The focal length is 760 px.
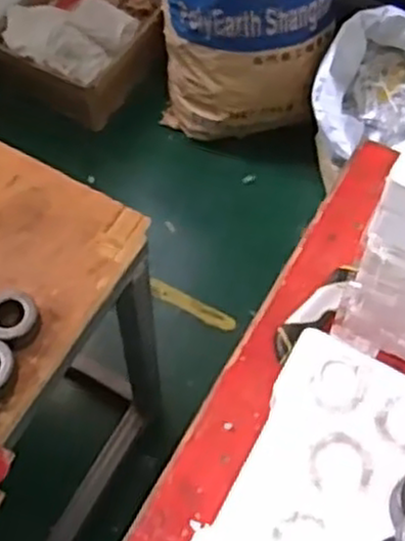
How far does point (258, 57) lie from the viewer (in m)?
1.54

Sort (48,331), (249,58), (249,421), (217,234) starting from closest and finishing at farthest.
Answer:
(249,421) → (48,331) → (249,58) → (217,234)

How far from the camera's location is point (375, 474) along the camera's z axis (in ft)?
2.27

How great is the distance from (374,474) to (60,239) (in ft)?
1.56

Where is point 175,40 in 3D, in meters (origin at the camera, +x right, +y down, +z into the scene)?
(-0.059, -0.498, 1.601)

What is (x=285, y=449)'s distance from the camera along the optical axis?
69.6 cm

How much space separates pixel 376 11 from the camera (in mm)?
1477

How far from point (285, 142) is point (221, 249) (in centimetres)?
30.3

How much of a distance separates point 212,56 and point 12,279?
81.2cm

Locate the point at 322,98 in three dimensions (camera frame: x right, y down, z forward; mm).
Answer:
(242, -345, 1498)

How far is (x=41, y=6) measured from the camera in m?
1.81

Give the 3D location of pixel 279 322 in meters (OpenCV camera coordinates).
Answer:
(0.086, 0.055, 0.860)

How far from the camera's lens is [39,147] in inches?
70.86

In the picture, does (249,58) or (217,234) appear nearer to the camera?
(249,58)

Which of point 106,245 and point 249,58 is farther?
point 249,58

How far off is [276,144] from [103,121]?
1.368ft

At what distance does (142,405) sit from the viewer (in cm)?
143.8

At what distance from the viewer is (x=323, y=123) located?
150.3 centimetres

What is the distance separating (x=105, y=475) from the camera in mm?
1414

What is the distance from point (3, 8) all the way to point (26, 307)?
1.11m

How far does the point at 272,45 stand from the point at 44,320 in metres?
0.85

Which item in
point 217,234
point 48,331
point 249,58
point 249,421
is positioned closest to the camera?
point 249,421

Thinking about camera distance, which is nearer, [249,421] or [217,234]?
[249,421]
